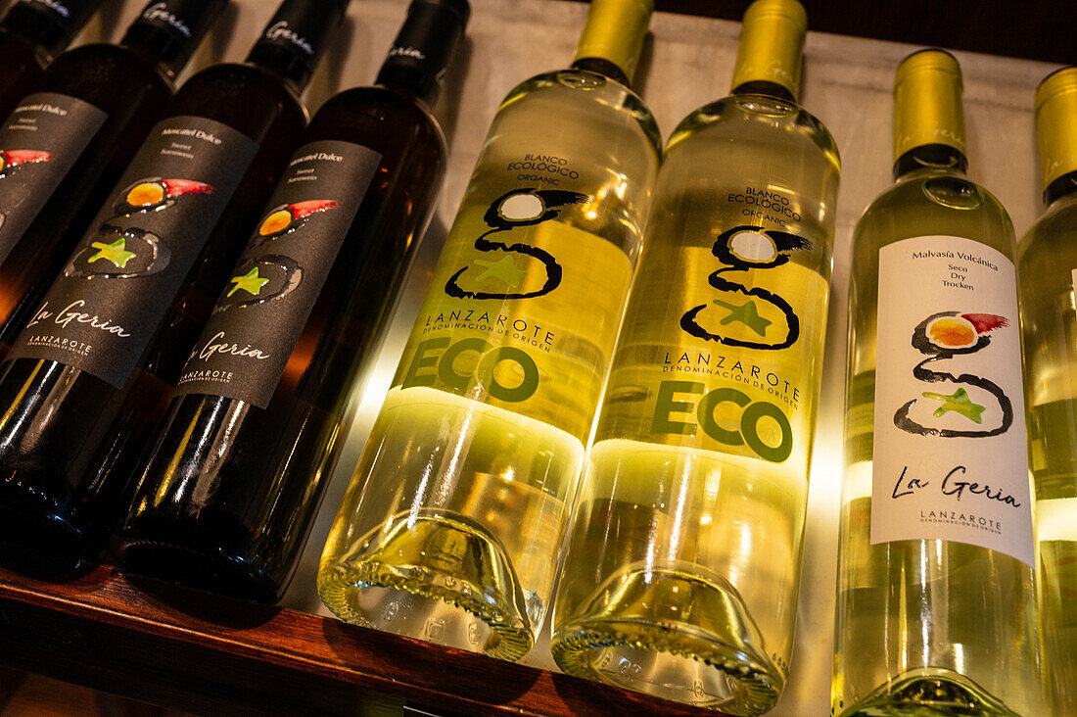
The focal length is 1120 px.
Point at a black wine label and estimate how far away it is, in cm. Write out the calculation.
Pixel: (138, 250)
Endpoints: (63, 362), (222, 125)
Span in the image = sqrt((222 - 63)^2 + (362 - 125)^2) = 285 px
Physical span: about 11.8 cm
Depth = focal length * physical span / span in the image = 1120 * 11.8 / 285 = 46.4 cm
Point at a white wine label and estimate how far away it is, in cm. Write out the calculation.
Pixel: (949, 398)
Endpoints: (939, 236), (959, 541)
Span in the image = sqrt((959 - 939)^2 + (541 - 236)^2) = 306 px
Physical span: about 11.3 cm
Depth = focal length * physical span / span in the image = 1120 * 11.3 / 306 = 41.4 cm
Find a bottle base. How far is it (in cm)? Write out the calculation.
Pixel: (671, 643)
Endpoints: (559, 625), (783, 673)
Span in the image = sqrt((783 - 559)^2 + (673 - 625)^2) = 229 px
Physical span: about 7.6 cm
Depth = focal length * physical span / span in the image = 1120 * 7.6 / 229 = 37.2 cm
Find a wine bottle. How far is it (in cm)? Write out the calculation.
Pixel: (934, 438)
Endpoints: (928, 50), (939, 713)
Span in the image = sqrt((939 - 928)^2 + (713 - 50)^2) = 663 px
Physical span: about 24.3 cm
Depth = focal length * physical span / span in the image = 1120 * 24.3 / 663 = 41.0 cm
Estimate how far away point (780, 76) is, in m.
0.531
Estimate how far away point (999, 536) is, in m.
0.390
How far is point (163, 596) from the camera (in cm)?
40.9
